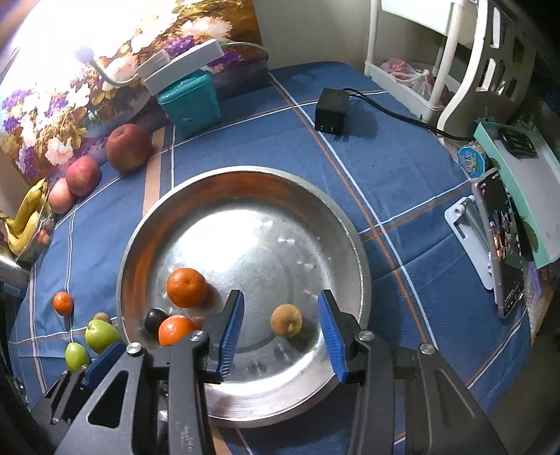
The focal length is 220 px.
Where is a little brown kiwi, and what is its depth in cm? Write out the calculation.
Location: (286, 320)
Edges: (282, 337), (291, 303)
Size in pixels = √((291 - 282)² + (337 - 303)²) = 35 px
Physical size ≈ 2.7 cm
Distance from the camera = focal length × physical size / size in pixels = 220 × 2.7 / 35 = 17.0 cm
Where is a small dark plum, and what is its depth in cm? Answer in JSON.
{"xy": [155, 320], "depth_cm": 16.7}
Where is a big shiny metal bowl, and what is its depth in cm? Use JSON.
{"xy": [353, 241], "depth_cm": 16.3}
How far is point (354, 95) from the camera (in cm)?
28.0
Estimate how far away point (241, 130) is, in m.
0.272
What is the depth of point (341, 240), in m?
0.173
